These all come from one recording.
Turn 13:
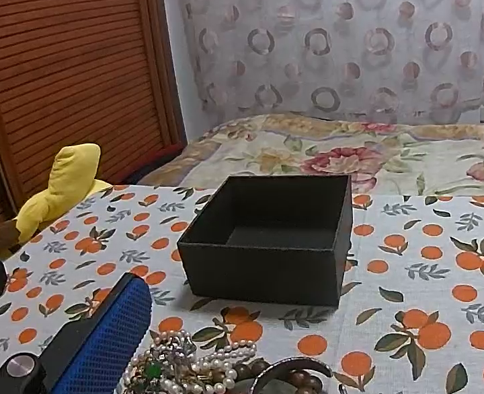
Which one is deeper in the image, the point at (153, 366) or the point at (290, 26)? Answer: the point at (290, 26)
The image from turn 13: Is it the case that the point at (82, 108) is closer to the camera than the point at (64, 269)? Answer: no
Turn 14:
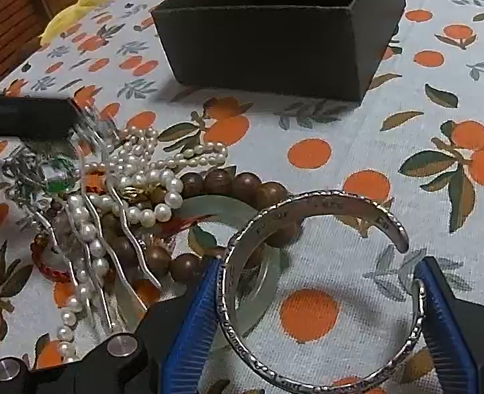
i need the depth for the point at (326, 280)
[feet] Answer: 0.5 feet
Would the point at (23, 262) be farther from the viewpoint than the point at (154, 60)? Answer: no
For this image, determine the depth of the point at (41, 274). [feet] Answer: 0.6 feet
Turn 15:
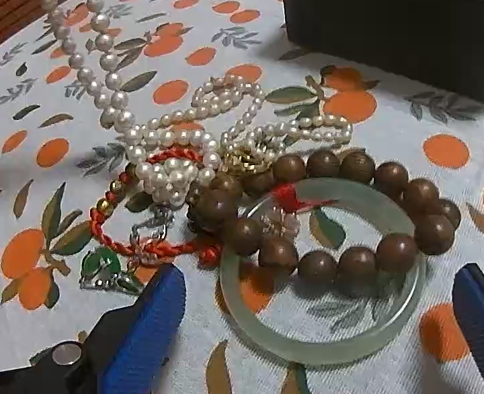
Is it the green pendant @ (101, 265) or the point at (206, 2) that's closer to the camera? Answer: the green pendant @ (101, 265)
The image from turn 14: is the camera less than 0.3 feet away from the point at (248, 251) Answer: no
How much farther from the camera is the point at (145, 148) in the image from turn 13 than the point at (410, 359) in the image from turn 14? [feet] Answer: 4.3 feet
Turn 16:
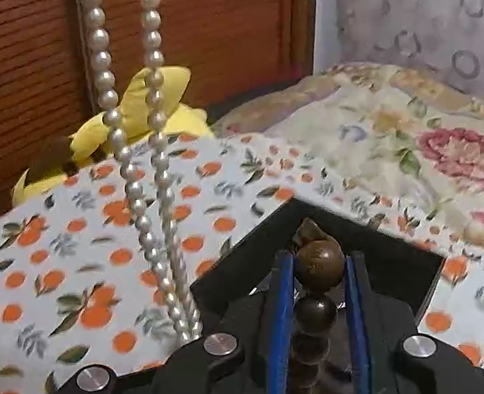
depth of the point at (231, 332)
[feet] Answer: 0.3 feet
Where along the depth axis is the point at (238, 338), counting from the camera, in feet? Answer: 0.3 feet
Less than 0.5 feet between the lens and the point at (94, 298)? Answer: no
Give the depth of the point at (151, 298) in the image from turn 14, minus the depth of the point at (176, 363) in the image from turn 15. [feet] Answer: 0.1 feet
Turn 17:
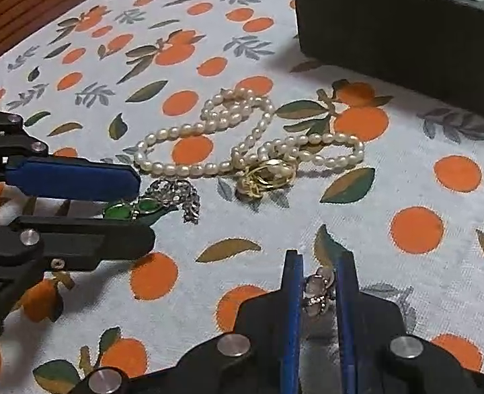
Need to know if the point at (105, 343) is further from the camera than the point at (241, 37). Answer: no
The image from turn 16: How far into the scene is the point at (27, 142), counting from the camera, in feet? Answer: 2.8 feet
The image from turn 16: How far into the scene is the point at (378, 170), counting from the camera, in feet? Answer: 3.1 feet
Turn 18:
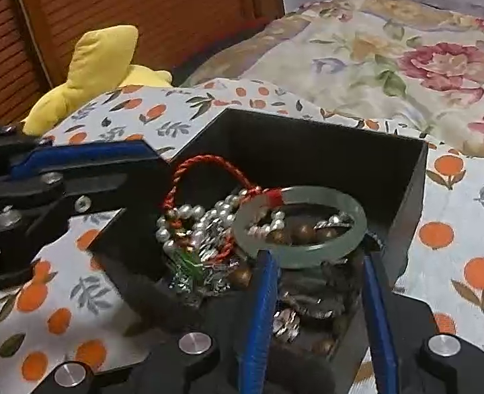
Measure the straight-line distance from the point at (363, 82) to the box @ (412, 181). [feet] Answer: 2.6 feet
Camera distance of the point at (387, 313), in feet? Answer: 0.3 feet
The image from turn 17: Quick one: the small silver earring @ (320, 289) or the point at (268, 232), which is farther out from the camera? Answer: the point at (268, 232)
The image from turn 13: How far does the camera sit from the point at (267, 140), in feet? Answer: 4.7 feet
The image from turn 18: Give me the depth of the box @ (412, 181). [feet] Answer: 0.6 feet
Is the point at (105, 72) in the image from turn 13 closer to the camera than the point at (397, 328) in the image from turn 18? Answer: no
